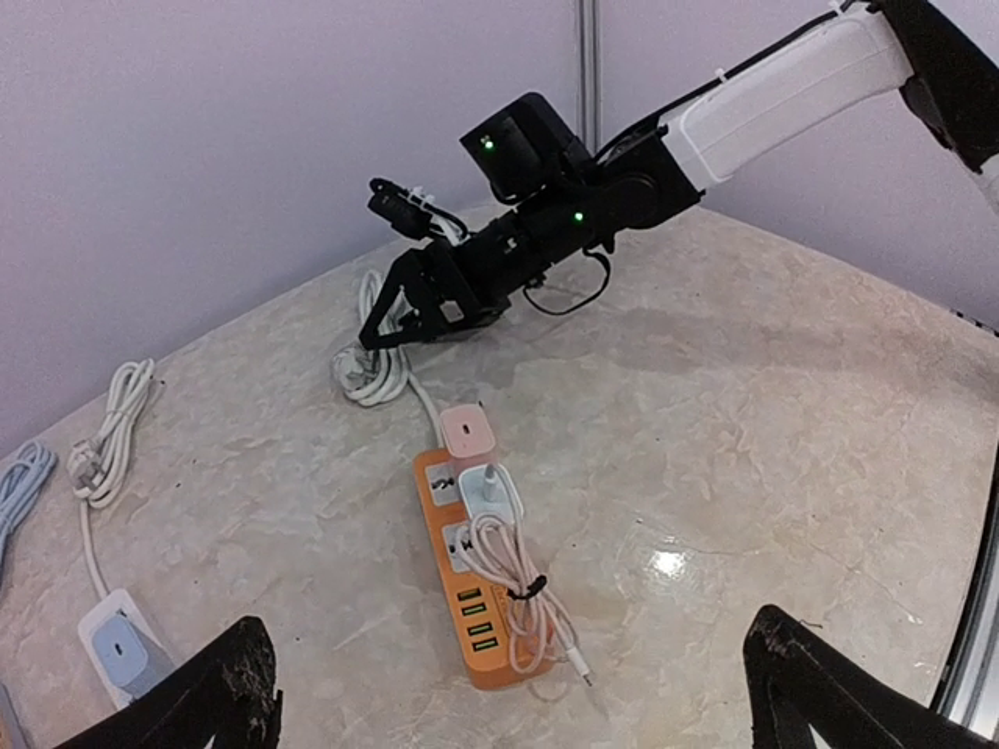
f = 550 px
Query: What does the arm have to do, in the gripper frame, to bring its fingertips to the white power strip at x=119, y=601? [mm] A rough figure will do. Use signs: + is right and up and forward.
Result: [-247, -166, 123]
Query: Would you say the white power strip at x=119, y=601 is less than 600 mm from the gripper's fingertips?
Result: Yes.
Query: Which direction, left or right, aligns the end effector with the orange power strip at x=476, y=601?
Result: left
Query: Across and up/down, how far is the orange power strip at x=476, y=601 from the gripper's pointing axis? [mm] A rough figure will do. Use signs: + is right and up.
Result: [-13, -142]
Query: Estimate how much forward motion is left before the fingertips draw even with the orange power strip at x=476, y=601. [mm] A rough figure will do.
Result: 133
